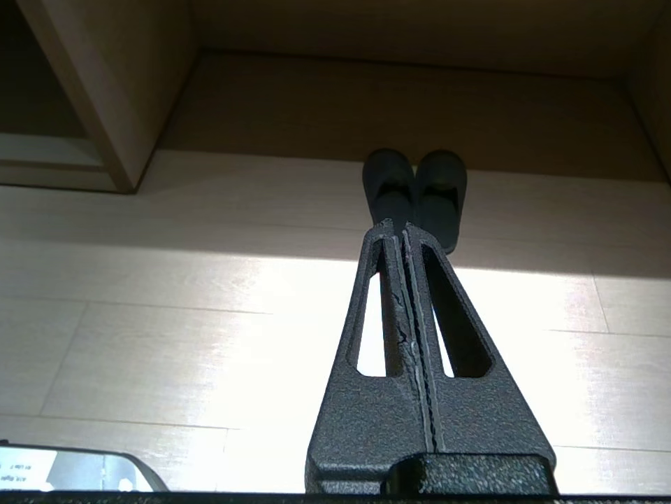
Please report the distance between the lens and the point at [110, 35]. No need to be exact. 81 cm
Does the gap between the lens and the point at [564, 90] exceed 71 cm? (yes/no) yes
Check which of the point at [635, 228] and the point at [8, 40] is farther from the camera. the point at [8, 40]
Give me the depth of the point at [660, 31]. No need to be exact. 102 cm
